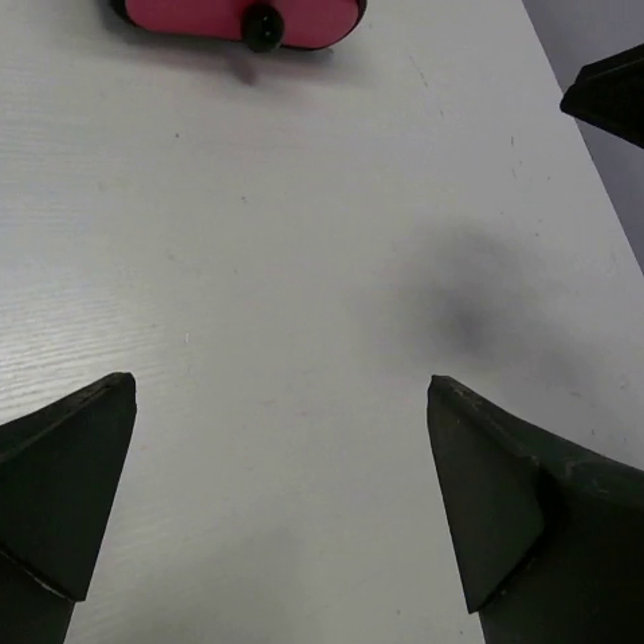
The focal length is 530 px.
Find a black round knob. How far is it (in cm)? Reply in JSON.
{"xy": [270, 32], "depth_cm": 34.7}
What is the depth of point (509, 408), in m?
0.418
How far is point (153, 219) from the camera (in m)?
0.306
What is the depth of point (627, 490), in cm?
6.7
